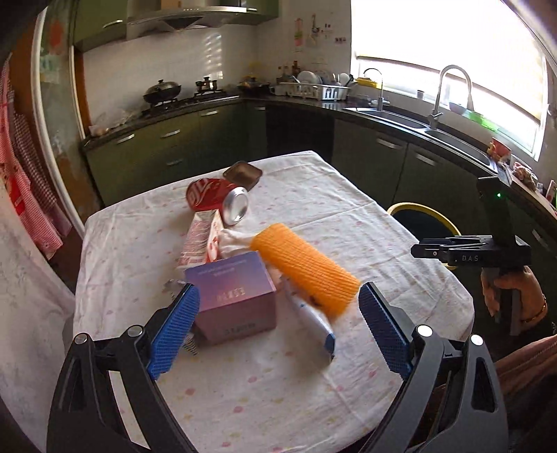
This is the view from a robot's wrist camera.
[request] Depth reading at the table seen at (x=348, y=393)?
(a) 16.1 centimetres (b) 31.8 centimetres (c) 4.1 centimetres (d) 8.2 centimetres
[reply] a
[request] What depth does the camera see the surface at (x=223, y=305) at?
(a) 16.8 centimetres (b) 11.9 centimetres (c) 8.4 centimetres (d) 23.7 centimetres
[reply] a
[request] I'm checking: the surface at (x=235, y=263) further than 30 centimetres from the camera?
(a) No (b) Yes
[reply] a
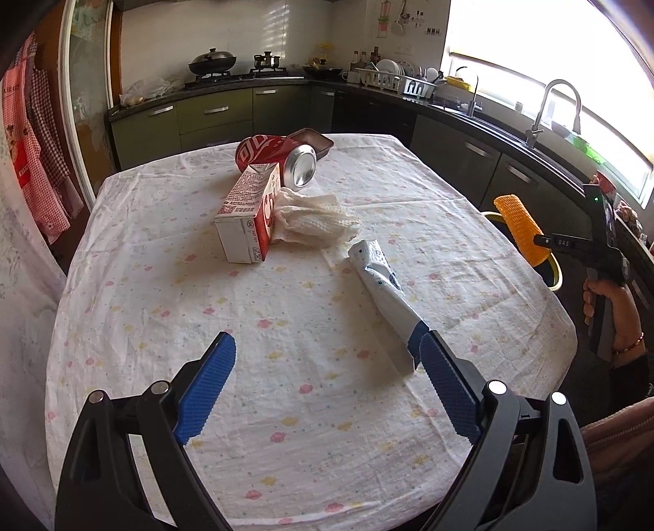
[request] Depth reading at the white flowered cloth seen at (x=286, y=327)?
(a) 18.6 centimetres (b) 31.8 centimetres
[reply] a
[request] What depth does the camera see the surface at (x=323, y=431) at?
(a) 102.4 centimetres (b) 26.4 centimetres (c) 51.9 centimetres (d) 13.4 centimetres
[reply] d
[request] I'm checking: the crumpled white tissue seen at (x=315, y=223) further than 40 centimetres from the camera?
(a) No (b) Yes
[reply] a
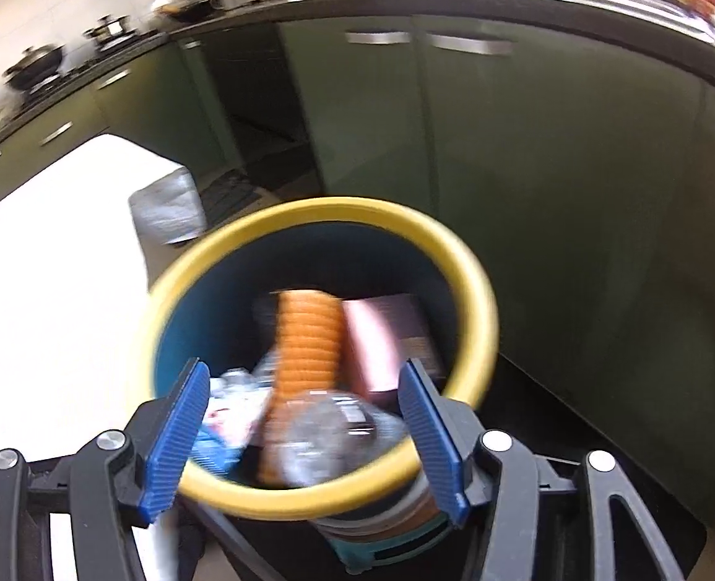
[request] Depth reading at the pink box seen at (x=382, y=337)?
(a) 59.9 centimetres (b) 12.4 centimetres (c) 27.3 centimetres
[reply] c
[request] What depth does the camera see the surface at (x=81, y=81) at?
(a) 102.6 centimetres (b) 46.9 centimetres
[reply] a
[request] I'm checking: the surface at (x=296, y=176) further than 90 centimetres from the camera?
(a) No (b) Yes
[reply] b
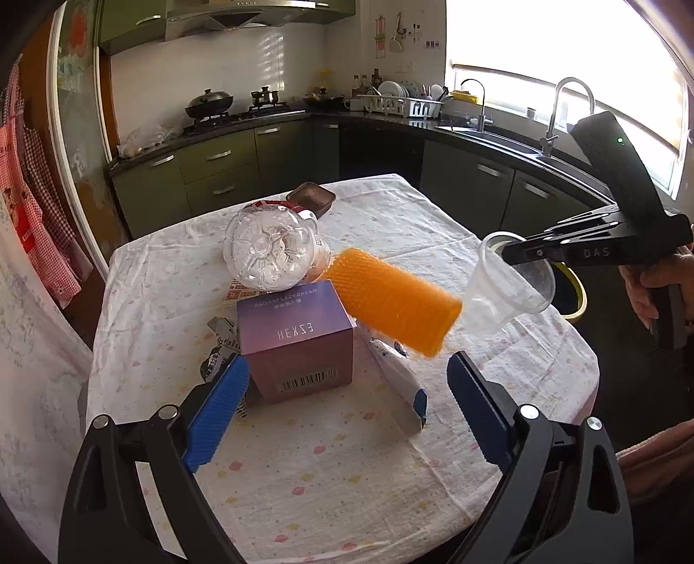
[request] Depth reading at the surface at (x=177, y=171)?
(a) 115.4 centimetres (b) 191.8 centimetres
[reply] a
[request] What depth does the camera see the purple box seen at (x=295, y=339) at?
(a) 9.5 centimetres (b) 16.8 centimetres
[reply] b
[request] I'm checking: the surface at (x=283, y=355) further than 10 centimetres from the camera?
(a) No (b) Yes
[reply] b
